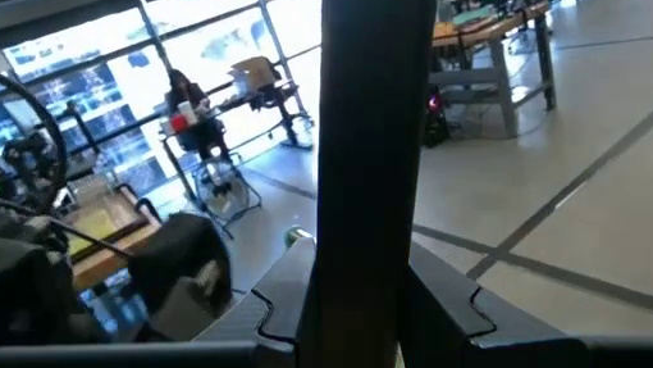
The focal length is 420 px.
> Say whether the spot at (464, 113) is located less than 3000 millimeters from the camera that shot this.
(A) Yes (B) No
(B)
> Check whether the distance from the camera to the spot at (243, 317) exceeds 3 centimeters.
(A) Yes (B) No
(A)
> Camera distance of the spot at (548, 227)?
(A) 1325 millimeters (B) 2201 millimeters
(B)
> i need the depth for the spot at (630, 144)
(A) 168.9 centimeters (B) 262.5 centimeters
(B)
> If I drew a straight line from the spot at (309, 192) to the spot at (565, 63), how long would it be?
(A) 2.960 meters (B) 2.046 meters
(A)
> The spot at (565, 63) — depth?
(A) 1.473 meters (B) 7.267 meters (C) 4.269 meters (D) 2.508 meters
(C)
